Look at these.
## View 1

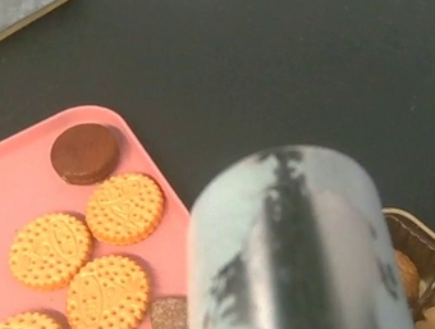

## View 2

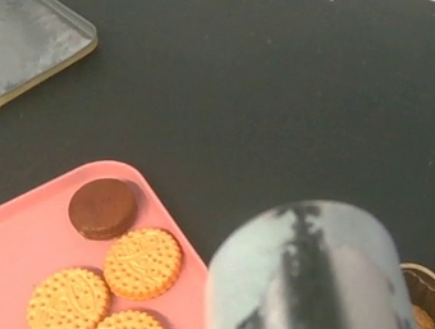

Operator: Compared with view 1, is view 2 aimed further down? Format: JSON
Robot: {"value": "no"}
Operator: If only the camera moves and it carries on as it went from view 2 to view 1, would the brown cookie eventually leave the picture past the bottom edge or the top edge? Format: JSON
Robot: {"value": "the top edge"}
